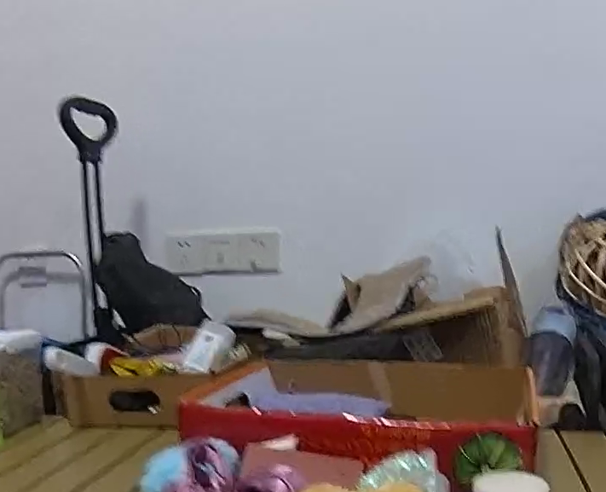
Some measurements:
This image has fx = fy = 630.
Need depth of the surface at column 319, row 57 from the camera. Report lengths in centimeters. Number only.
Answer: 131.9
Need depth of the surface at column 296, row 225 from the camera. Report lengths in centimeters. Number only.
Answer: 133.0
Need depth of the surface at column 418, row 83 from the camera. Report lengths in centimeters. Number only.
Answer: 127.3
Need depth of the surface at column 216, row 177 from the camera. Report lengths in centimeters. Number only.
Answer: 137.0
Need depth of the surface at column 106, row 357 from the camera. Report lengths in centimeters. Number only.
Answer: 81.6
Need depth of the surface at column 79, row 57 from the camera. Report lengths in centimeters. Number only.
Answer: 144.4
